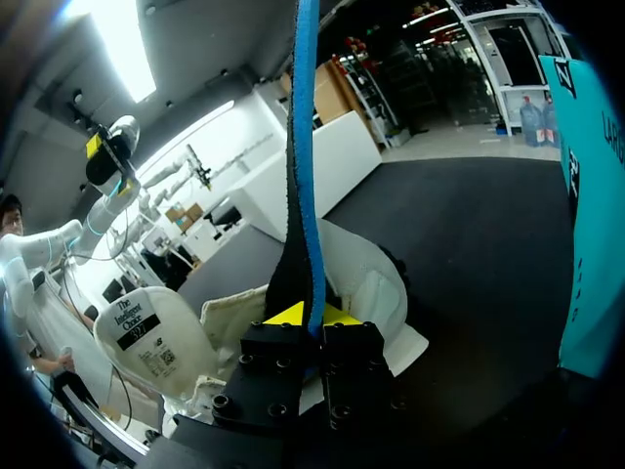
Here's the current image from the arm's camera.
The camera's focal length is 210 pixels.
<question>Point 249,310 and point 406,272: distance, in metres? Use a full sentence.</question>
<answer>Between point 249,310 and point 406,272, the distance is 0.153 m.</answer>
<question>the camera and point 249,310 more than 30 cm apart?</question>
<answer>No</answer>
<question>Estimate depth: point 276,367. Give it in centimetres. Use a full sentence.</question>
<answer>The z-distance from the camera to point 276,367 is 6.6 cm.</answer>
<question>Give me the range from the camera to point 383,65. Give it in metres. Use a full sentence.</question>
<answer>Along the camera's viewing axis, point 383,65 is 2.745 m out.</answer>
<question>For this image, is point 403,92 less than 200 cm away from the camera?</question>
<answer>No</answer>
